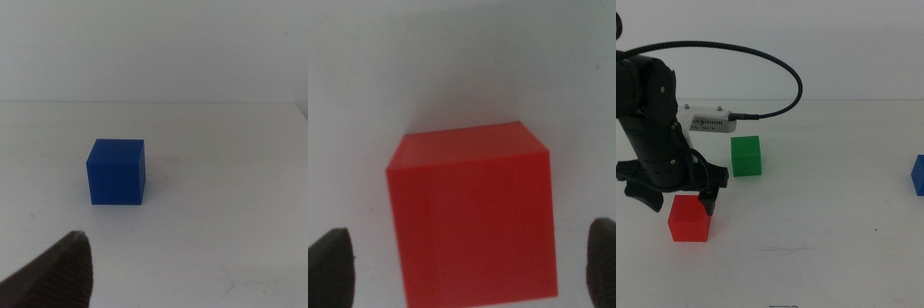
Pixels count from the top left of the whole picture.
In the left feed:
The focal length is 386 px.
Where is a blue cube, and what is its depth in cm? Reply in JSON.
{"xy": [115, 172], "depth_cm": 38.5}
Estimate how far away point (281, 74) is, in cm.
64.8
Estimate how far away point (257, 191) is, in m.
0.436
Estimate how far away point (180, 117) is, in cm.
60.9
